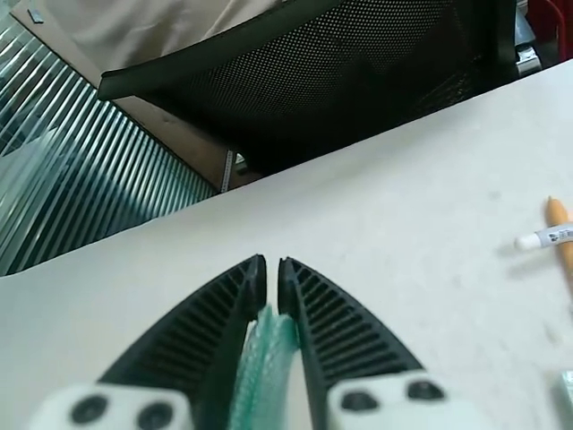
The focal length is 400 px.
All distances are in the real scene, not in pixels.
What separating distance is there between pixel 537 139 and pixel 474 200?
0.070m

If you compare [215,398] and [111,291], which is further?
[111,291]

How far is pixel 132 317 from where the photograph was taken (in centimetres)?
39.0

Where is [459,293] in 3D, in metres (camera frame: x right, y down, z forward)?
(0.112, 0.054, 0.279)

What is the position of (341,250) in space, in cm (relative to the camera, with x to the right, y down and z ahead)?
(3.6, 2.9, 33.5)

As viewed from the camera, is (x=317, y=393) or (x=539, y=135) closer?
(x=317, y=393)

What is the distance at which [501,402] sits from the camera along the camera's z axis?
9.32 inches

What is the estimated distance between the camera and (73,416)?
71 mm

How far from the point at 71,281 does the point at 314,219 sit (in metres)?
0.298

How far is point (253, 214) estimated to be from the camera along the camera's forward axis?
15.60 inches

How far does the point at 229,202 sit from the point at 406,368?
1.142ft

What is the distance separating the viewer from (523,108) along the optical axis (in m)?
0.336

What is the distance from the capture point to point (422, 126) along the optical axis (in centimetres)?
36.9

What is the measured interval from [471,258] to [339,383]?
0.768ft

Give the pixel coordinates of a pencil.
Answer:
[560, 225]

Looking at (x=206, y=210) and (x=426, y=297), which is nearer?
(x=426, y=297)

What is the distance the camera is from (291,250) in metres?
0.355

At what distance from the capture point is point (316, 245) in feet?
1.141
